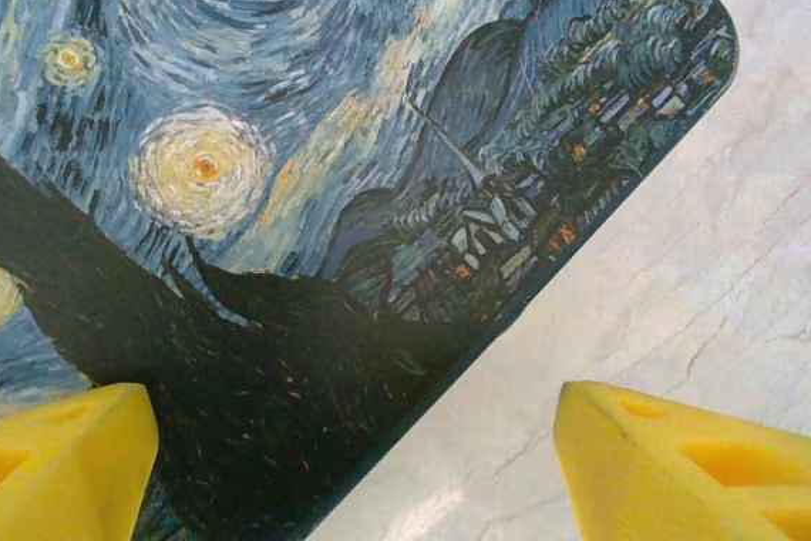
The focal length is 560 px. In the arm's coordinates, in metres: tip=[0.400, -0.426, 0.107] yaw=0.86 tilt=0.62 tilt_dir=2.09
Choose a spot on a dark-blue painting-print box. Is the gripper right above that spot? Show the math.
Dark-blue painting-print box: at (262, 128)
Going straight down, the gripper lands at: (340, 400)
Gap right in the picture ≈ -0.016 m
Gap up in the picture ≈ 0.049 m
Picture right, in the arm's axes = (cos(yaw), sin(yaw)) = (cos(0.86), sin(0.86)) = (0.652, 0.758)
Picture up, in the arm's axes = (-sin(yaw), cos(yaw)) = (-0.758, 0.652)
Move = gap right · picture right + gap up · picture up = -0.016 · (0.652, 0.758) + 0.049 · (-0.758, 0.652) = (-0.048, 0.020) m
Goal = tip + move = (0.400, -0.426) + (-0.048, 0.020) = (0.352, -0.406) m
Distance to move = √((-0.048)² + 0.020²) = 0.052 m
Lined up (within 0.02 m)? 0.052 ≥ 0.02, so no
